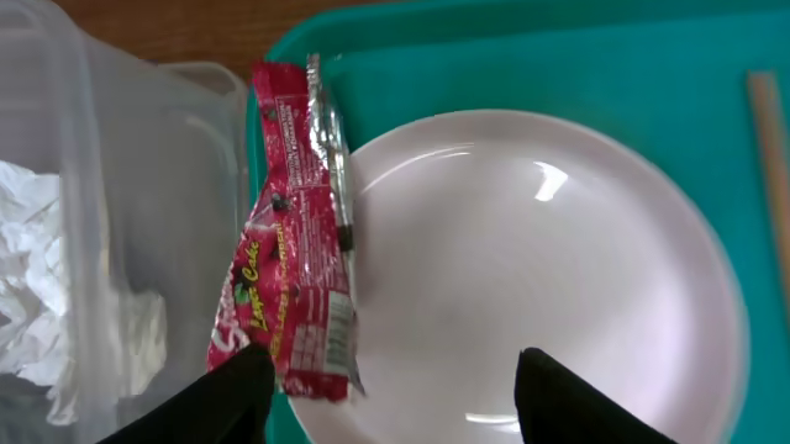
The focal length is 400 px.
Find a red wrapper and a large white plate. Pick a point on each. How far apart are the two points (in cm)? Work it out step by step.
Red wrapper: pixel (290, 234), depth: about 16.6 cm
Large white plate: pixel (531, 271), depth: about 17.7 cm
Offset across the image: about 10.5 cm
Depth offset = 17.7 - 16.6 = 1.1 cm
Distance = sqrt(offset across the image^2 + depth offset^2) = sqrt(10.5^2 + 1.1^2) = 10.6 cm
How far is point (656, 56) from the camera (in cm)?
16.1
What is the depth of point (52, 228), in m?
0.197
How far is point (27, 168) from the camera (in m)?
0.193
